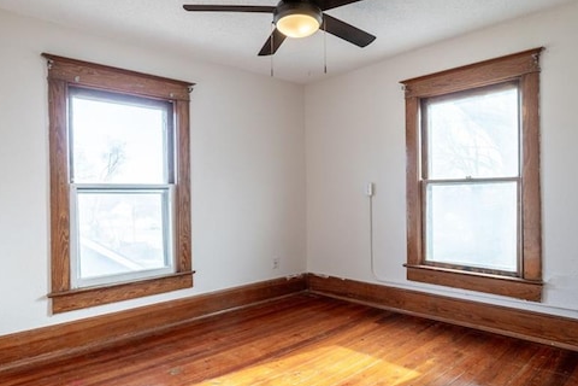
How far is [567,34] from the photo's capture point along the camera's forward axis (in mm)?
2865

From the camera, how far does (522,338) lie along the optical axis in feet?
10.0

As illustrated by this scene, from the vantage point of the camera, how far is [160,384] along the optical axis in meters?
2.49

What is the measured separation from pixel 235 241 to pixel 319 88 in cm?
212

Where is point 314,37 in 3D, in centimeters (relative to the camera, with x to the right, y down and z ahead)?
(23, -137, 340)

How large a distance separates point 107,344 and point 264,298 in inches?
66.2

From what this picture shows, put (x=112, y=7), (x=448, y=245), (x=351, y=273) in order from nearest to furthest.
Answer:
(x=112, y=7), (x=448, y=245), (x=351, y=273)

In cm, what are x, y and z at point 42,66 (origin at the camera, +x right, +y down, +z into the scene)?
(-191, -98, 304)

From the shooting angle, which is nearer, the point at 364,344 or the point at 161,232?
the point at 364,344

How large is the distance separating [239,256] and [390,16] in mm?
2767

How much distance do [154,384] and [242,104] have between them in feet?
9.45

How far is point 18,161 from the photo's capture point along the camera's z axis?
293cm

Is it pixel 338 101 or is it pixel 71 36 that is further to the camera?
pixel 338 101

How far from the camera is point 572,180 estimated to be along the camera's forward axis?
9.35 feet

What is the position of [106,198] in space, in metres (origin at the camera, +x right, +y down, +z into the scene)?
(-1.57, 0.05, 3.36)

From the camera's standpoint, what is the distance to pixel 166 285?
3644 millimetres

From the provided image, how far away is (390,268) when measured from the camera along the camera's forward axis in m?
4.00

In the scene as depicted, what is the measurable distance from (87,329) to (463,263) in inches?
130

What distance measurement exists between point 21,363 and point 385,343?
9.05ft

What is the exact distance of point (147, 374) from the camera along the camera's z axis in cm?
264

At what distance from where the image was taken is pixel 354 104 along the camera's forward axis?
4333mm

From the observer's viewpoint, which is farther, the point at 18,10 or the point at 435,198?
the point at 435,198

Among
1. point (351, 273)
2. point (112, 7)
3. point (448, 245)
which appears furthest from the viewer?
point (351, 273)
